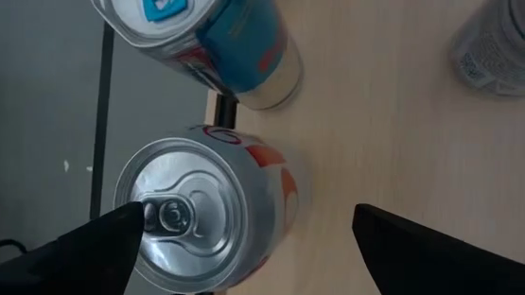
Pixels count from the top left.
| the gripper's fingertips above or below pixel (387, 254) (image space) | Above |
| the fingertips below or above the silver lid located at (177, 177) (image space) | Below |
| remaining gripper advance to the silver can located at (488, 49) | 0.038 m |
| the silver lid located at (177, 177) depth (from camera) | 0.097 m |
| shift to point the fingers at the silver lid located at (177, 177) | Left: 0.025 m, then up: 0.019 m |
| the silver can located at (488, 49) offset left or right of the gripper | Right: 0.099 m |
